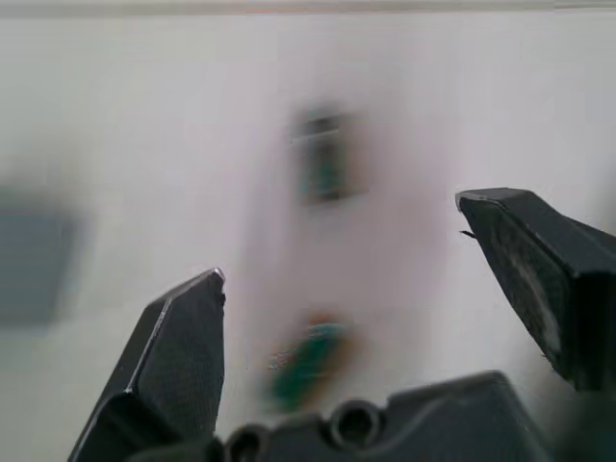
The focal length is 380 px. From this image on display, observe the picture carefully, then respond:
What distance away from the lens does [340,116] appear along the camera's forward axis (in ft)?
0.63

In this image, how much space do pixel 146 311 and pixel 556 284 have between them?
7.8 centimetres

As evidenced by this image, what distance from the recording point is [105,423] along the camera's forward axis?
0.06 m

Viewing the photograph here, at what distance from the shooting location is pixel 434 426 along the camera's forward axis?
4.6cm

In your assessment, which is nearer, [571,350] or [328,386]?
[571,350]

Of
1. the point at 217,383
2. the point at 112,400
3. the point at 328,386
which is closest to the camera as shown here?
the point at 112,400

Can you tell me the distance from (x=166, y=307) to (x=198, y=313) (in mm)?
11

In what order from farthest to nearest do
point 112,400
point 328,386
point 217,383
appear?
point 328,386 → point 217,383 → point 112,400

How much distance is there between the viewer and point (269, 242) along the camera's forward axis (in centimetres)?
18.3

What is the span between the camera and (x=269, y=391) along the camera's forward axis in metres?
0.16

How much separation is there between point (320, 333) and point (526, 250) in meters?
0.11

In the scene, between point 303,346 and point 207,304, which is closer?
point 207,304

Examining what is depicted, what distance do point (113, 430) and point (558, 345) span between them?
77 mm

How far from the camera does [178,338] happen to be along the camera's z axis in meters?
0.08

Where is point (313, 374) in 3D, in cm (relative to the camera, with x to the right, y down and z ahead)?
(0.2, 6.3, 16.3)

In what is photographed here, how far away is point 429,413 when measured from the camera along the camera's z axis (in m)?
0.05

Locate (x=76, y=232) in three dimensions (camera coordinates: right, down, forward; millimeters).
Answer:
(-120, 2, 192)

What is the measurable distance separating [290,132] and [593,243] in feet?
0.49

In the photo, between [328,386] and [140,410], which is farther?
[328,386]

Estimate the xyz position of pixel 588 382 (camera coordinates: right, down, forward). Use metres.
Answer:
(0.048, 0.027, 0.064)

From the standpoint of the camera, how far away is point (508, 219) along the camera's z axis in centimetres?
7.5

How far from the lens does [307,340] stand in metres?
0.17

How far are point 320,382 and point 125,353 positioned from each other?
0.11 metres
